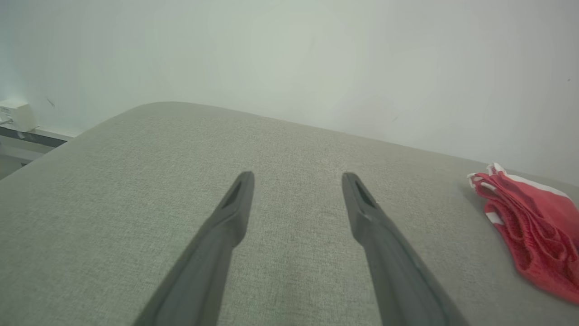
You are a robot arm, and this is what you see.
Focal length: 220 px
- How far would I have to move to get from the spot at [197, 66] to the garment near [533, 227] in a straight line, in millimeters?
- about 693 millimeters
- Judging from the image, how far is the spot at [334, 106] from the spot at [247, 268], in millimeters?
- about 512 millimeters
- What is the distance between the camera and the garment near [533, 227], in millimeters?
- about 208 millimeters
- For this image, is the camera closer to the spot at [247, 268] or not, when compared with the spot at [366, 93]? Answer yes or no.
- yes
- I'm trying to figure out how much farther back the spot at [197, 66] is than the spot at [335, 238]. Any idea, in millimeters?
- about 357 millimeters
